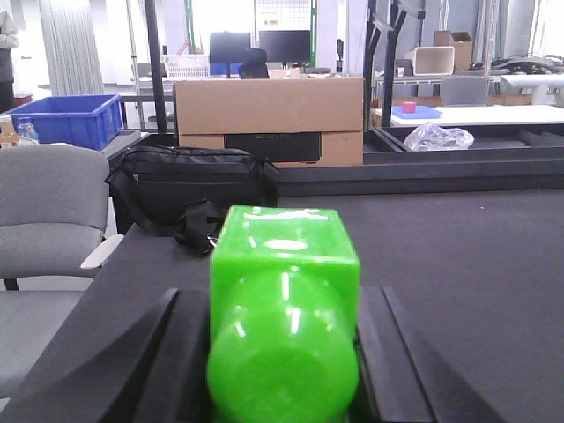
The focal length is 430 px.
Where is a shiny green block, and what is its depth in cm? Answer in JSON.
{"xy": [284, 352], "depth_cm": 7.5}
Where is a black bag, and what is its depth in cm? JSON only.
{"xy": [190, 189], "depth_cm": 90.5}
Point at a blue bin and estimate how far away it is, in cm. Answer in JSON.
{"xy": [65, 120], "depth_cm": 156.1}
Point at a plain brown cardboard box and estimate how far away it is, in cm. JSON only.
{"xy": [269, 120], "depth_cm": 103.3}
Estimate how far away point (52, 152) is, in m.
1.300
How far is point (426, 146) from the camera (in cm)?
178.6
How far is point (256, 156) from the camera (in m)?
1.058
